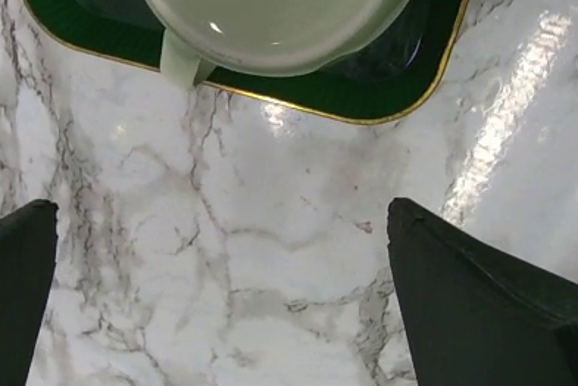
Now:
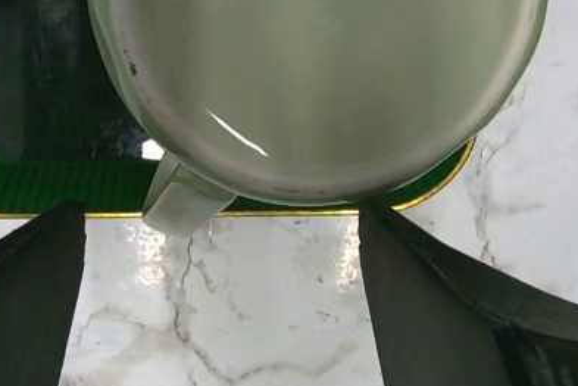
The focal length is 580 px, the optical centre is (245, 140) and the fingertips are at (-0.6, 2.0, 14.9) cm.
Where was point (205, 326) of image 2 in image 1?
[213, 182]
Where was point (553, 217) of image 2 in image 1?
[518, 177]
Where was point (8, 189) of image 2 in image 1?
[89, 31]
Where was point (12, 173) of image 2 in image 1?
[96, 21]
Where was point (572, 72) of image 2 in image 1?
[559, 52]
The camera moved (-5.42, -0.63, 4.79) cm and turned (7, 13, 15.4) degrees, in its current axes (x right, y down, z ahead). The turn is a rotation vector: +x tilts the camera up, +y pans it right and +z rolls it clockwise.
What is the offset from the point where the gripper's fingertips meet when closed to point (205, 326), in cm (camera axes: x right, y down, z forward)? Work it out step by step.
Match in image 1: (213, 182)
Lens distortion: small
Without the rotation = (213, 182) rotated by (-7, -13, -15.4) degrees = (100, 282)
Parallax in x = 100 - 205 = -105 px
Pixels from centre = 100 - 245 = -145 px
Depth = (focal length * move right - pixels from centre * move ahead) / parallax = (580 * (-5.42) - (-145) * 4.79) / (-105) = (-3143.6 - (-694.55)) / (-105) = -2449.05 / (-105) = 23.3 cm
Right of the camera = (x - centre x) * depth / focal length = (205 - 245) * 23.3 / 580 = -1.6 cm
Down from the camera = (y - centre y) * depth / focal length = (326 - 140) * 23.3 / 580 = 7.5 cm
From the fingertips = (right, down, depth) - fingertips = (-1.6, 7.5, 23.3) - (-0.6, 2.0, 14.9) = (-1.0, 5.5, 8.4) cm
If I closed now, would that point be between the fingertips? no
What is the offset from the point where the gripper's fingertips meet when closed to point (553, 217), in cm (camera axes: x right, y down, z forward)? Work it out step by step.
Match in image 1: (518, 177)
Lens distortion: small
Without the rotation = (518, 177) rotated by (-7, -13, -15.4) degrees = (382, 190)
Parallax in x = 382 - 553 = -171 px
Pixels from centre = 382 - 245 = 137 px
Depth = (focal length * move right - pixels from centre * move ahead) / parallax = (580 * (-5.42) - 137 * 4.79) / (-171) = (-3143.6 - 656.23) / (-171) = -3799.83 / (-171) = 22.2 cm
Right of the camera ~ 12.0 cm
Down from the camera ~ 3.0 cm
From the fingertips = (right, down, depth) - fingertips = (12.0, 3.0, 22.2) - (-0.6, 2.0, 14.9) = (12.6, 1.0, 7.3) cm
If I closed now, would that point be between the fingertips? no
